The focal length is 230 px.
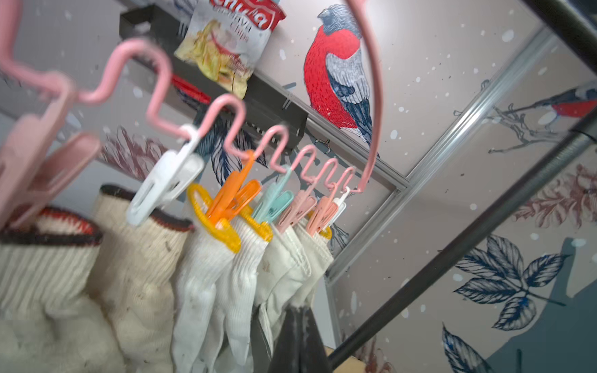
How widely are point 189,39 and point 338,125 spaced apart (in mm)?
427

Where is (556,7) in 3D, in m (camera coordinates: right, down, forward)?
(0.176, -0.114, 0.156)

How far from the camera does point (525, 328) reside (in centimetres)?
39.1

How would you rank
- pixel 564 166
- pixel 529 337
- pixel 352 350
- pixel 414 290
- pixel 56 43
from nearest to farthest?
1. pixel 564 166
2. pixel 414 290
3. pixel 352 350
4. pixel 529 337
5. pixel 56 43

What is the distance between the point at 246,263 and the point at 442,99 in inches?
27.64

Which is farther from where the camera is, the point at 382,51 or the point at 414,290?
the point at 382,51

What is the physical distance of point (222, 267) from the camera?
7.72 inches

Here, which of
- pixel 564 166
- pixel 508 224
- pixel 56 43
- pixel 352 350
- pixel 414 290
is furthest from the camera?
pixel 56 43

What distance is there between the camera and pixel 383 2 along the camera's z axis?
1.827ft

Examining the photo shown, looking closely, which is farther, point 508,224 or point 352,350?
point 508,224

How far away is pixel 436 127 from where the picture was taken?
692 mm

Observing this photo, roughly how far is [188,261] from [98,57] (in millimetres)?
671

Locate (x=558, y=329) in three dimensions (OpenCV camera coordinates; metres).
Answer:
(0.404, 0.207, 0.360)

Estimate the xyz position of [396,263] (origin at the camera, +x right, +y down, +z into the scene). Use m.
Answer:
(0.288, 0.211, 0.677)

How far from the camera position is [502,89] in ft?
2.012

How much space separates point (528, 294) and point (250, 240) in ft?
1.653

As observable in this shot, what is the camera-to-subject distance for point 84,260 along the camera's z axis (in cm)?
13.7

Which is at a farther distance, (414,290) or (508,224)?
(508,224)

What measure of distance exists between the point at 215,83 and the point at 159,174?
366 mm

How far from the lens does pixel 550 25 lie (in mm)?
164

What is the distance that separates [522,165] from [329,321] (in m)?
0.608

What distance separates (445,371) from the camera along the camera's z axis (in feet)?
1.512

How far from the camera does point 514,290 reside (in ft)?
1.387
